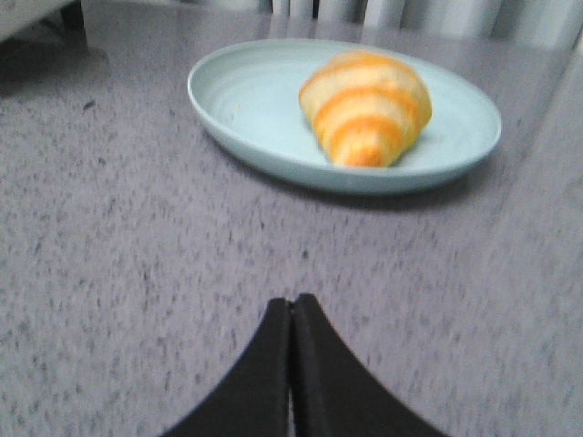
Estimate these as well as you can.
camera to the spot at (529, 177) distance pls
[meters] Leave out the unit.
0.29

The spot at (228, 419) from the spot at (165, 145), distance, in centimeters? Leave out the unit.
23

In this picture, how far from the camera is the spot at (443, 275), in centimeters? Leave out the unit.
21

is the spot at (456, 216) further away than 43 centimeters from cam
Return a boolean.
false

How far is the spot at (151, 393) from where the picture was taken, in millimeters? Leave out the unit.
146

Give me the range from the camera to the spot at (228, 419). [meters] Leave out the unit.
0.06

